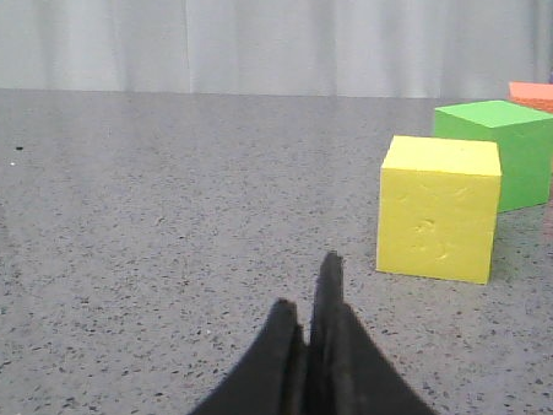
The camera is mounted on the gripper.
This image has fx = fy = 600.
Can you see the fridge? No
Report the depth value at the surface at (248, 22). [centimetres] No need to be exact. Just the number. 74
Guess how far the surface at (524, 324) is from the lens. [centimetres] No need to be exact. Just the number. 28
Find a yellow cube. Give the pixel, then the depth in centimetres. (439, 206), 30 cm
